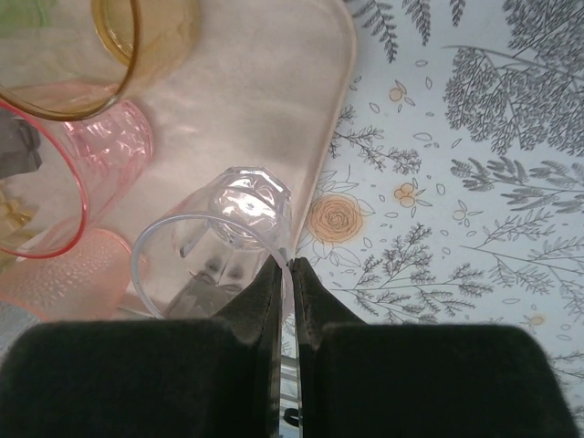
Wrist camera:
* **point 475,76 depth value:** 8 inches.
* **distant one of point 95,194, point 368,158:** Point 368,158.
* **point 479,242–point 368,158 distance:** 4 inches.
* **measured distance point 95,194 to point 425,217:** 8 inches.
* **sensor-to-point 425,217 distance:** 10 inches.
